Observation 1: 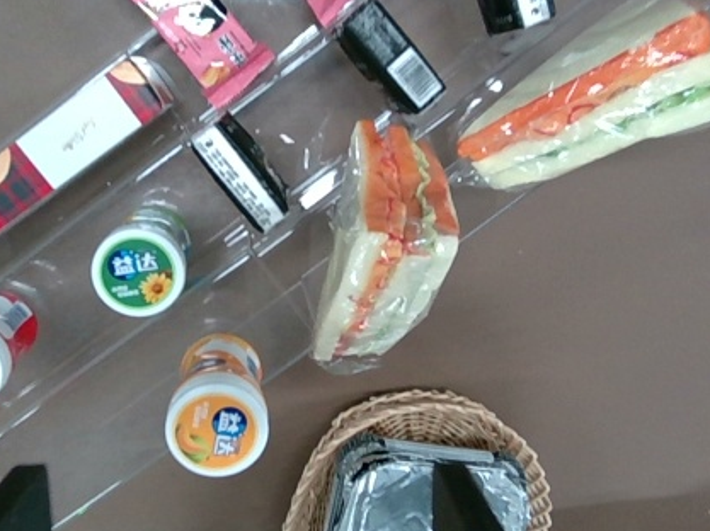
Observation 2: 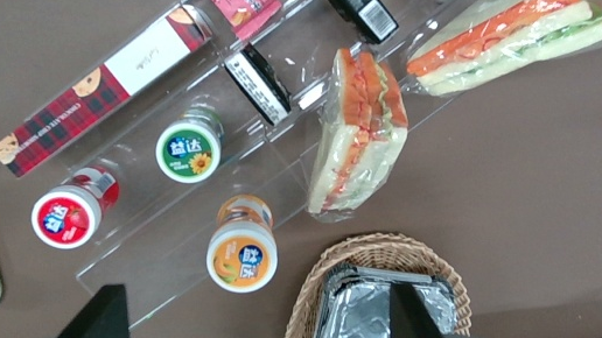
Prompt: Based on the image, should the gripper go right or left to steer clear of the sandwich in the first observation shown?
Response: Left

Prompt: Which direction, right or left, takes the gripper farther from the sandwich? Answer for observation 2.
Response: Left

